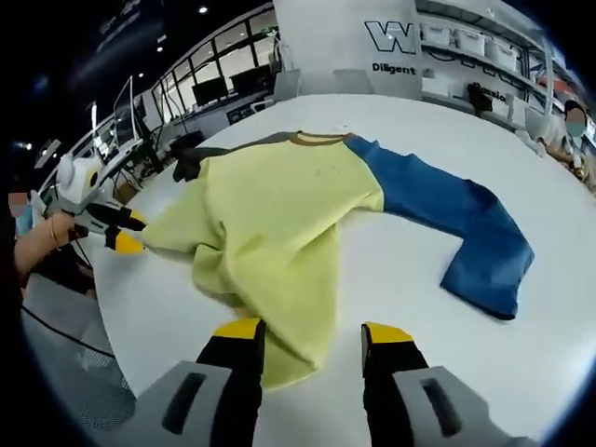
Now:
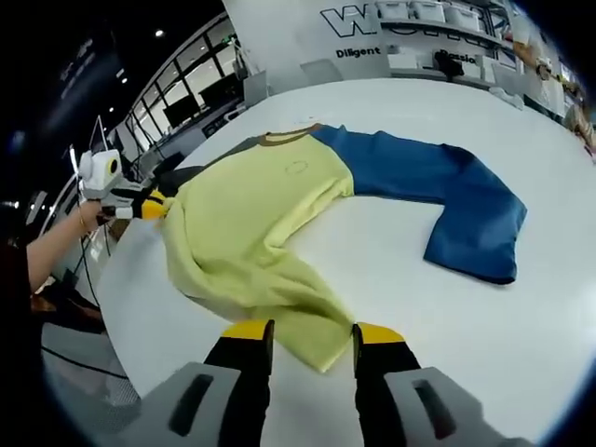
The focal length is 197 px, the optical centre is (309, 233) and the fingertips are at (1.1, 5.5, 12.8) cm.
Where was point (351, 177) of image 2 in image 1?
[382, 193]
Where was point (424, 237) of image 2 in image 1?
[442, 266]
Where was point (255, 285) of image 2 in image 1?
[270, 281]
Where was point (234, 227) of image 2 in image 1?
[257, 219]
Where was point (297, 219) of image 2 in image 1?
[324, 224]
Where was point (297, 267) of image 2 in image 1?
[321, 271]
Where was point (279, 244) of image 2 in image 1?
[304, 244]
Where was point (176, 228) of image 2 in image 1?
[194, 206]
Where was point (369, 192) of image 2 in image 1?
[397, 211]
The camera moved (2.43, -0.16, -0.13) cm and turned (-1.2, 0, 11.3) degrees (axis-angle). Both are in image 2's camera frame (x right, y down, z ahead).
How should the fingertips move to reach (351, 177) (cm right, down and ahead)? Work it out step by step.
Same point in image 1: (382, 193)
Lens distortion: too large to triangulate
Estimated depth ≈ 20.3 cm
Right of the camera ≈ 4.6 cm
Down from the camera ≈ -6.1 cm
Offset = (right, down, depth) − fingertips = (4.6, -6.1, 20.3) − (1.1, 5.5, 12.8) = (3.5, -11.6, 7.5) cm
Would the fingertips close on that exact spot? no
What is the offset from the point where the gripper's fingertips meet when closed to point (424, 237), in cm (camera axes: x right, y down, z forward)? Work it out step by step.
Same point in image 1: (442, 266)
Lens distortion: too large to triangulate
Estimated depth ≈ 14.4 cm
Right of the camera ≈ 9.6 cm
Down from the camera ≈ 0.4 cm
Offset = (right, down, depth) − fingertips = (9.6, 0.4, 14.4) − (1.1, 5.5, 12.8) = (8.5, -5.1, 1.6) cm
Would the fingertips close on that exact spot? no
